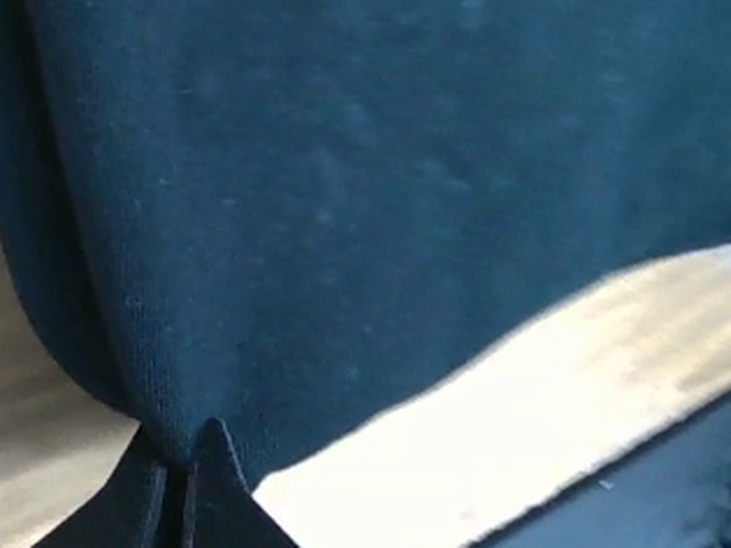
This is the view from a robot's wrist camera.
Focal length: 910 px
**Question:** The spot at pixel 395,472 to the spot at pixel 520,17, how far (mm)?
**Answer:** 113

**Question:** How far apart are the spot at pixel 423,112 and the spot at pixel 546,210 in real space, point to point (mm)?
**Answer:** 49

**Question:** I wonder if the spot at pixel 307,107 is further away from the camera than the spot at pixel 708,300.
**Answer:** Nope

